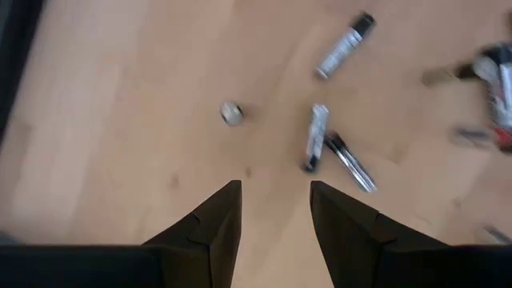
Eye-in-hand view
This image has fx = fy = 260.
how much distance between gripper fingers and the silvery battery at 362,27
108 mm
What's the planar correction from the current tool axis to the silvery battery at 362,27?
50 mm right and 69 mm up
